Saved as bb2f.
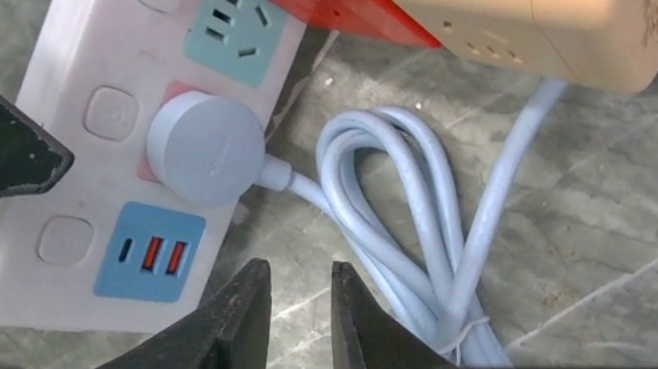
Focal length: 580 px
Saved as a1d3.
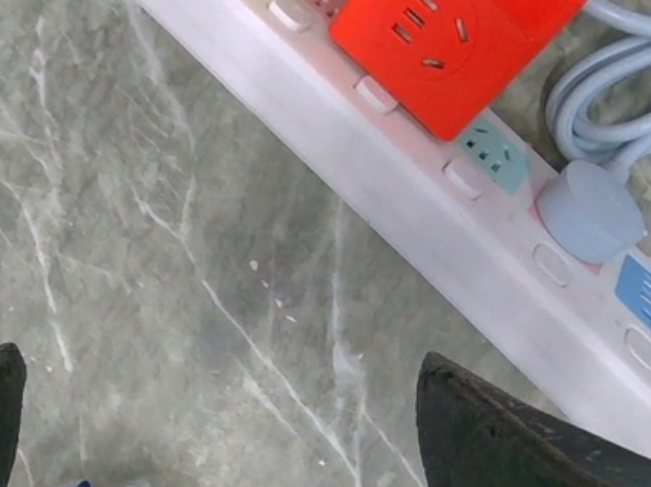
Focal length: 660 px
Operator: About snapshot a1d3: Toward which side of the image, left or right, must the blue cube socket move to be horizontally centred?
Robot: left
